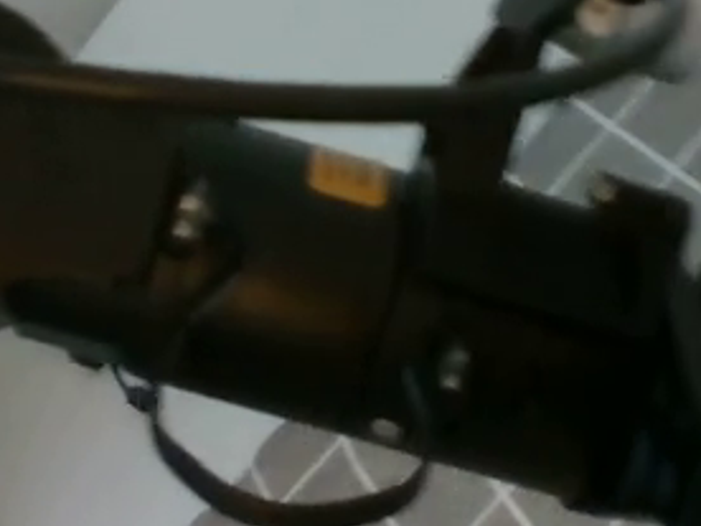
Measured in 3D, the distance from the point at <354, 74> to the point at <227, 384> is 48.6 centimetres.
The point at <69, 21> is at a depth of 115.9 centimetres.
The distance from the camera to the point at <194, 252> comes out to 29.7 centimetres.
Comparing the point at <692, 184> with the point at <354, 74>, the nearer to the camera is the point at <692, 184>.
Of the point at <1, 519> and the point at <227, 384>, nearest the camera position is the point at <227, 384>.
